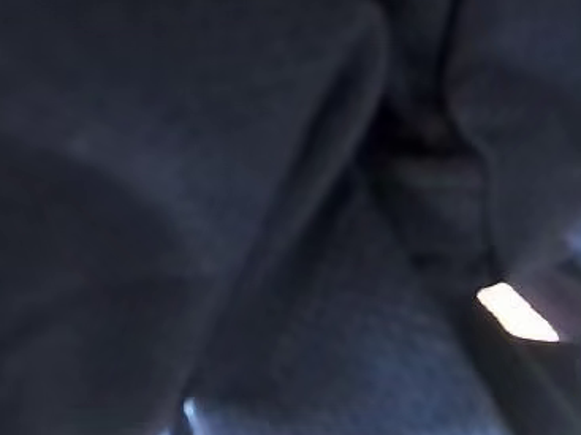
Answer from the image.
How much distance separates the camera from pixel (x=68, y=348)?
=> Approximately 60 mm
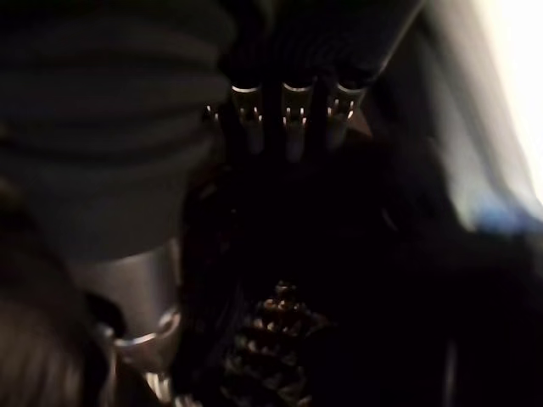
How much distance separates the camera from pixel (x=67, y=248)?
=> Approximately 66 mm
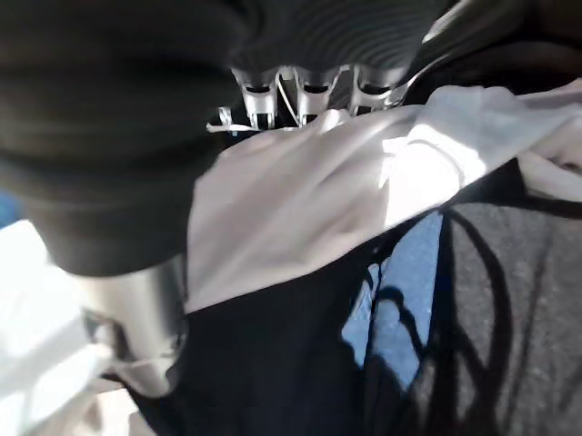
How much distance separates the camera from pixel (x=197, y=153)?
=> Approximately 62 mm
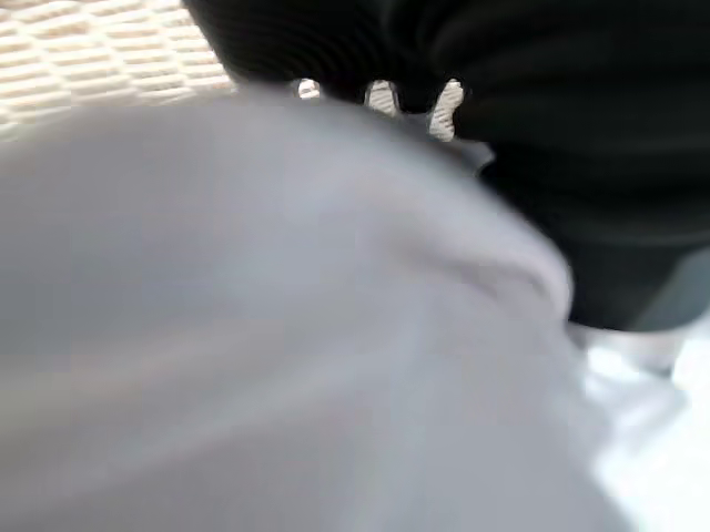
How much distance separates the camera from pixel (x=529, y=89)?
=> Approximately 60 mm
